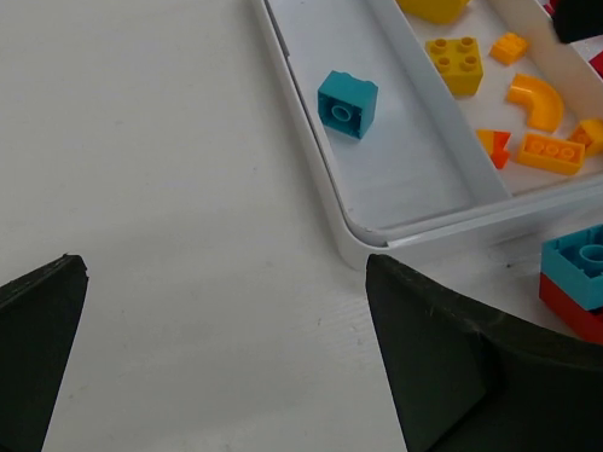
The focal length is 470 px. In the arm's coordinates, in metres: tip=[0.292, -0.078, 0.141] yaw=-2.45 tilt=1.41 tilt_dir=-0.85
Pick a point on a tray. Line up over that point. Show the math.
Tray: pixel (331, 38)
Spot straight below the gripper: (270, 357)
Error right in the image: about 0.055 m
Error up in the image: about 0.226 m
Image right, in the arm's axes = (cos(yaw), sin(yaw)) = (cos(-2.45), sin(-2.45)) = (-0.770, -0.638)
Image up, in the arm's axes = (-sin(yaw), cos(yaw)) = (0.638, -0.770)
Move = error right * image right + error up * image up = 0.055 * (-0.770, -0.638) + 0.226 * (0.638, -0.770) = (0.102, -0.209) m
Goal = tip + move = (0.292, -0.078) + (0.102, -0.209) = (0.394, -0.287) m
Length of the move = sqrt(0.102^2 + (-0.209)^2) = 0.233 m
Already lined up (within 0.02 m)? 0.233 >= 0.02, so no
